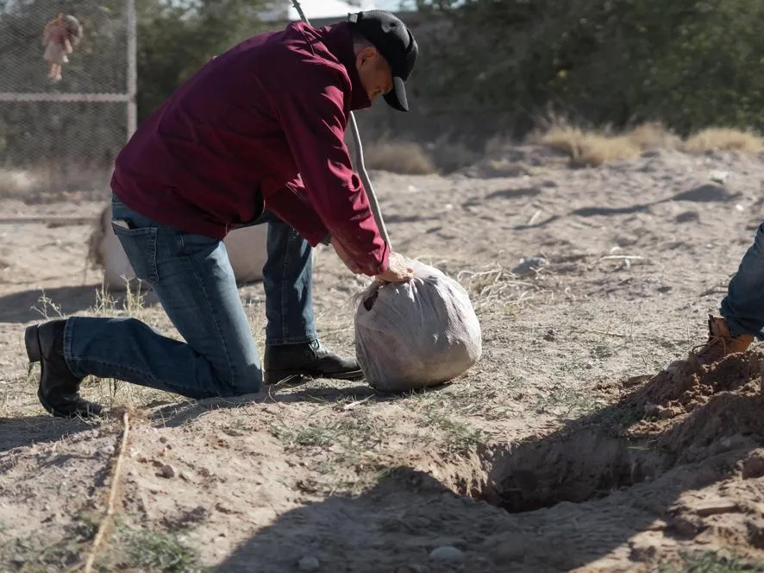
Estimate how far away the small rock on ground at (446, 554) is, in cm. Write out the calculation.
Opposite edges: (429, 554), (465, 554)
Physical span ≈ 9.4 cm
Span in the image = 465 - 429 = 36 px
Focal length ≈ 1080 px
Depth = focal length * physical span / span in the image = 1080 * 9.4 / 36 = 282.0 cm
